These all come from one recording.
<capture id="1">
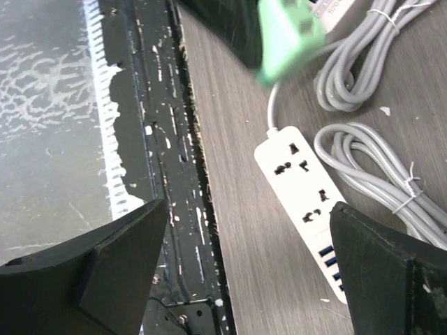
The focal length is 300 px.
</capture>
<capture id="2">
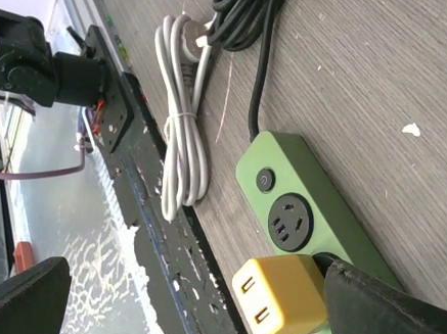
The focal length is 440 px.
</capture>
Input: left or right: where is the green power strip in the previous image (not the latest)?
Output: right
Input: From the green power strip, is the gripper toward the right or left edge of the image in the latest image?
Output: left
